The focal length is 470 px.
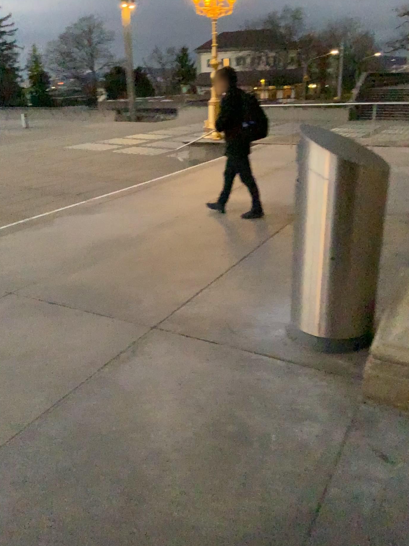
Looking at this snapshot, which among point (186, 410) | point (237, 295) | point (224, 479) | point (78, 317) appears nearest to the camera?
point (224, 479)

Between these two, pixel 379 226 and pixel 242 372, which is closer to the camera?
pixel 379 226

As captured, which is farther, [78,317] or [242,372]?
[78,317]

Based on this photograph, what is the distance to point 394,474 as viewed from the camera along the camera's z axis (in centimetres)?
195

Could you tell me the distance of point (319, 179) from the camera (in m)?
2.48

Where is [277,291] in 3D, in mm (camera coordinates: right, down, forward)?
(568, 139, 3660)

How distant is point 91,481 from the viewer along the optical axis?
196cm

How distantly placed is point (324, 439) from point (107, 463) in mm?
968

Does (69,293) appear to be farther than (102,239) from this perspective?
No

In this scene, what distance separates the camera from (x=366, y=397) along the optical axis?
2.37 m

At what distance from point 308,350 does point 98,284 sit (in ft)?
6.18

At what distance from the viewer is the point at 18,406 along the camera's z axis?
8.02 feet

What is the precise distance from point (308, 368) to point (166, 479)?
3.51ft

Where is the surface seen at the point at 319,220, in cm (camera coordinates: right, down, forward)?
(62, -29, 255)

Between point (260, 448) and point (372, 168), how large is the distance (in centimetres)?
148

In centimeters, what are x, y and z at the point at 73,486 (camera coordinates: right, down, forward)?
(-53, 87, 194)

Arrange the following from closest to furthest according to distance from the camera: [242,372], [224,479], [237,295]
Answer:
[224,479], [242,372], [237,295]

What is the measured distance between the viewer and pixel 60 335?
312 cm

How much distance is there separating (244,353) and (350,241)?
35.6 inches

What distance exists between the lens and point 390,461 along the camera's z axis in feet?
6.60

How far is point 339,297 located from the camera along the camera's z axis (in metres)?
2.68

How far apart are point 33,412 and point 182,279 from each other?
1797 mm

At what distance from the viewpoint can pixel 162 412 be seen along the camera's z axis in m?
2.35
